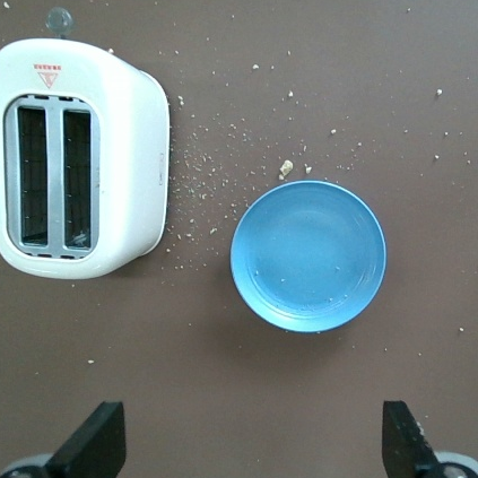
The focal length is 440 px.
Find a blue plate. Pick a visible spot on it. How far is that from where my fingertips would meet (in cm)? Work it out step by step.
Where the fingertips would meet: pixel (255, 411), depth: about 16.4 cm
Blue plate: pixel (307, 246), depth: about 57.2 cm
Forward = object depth - fingertip depth = 57.2 - 16.4 = 40.8 cm
Right of the fingertips: about 4.3 cm
Down from the fingertips: about -6.1 cm
Distance = sqrt(forward^2 + right^2 + down^2) = sqrt(40.8^2 + 4.3^2 + (-6.1)^2) = 41.5 cm
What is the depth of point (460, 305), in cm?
59.2
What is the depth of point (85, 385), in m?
0.610
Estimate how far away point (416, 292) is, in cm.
58.8
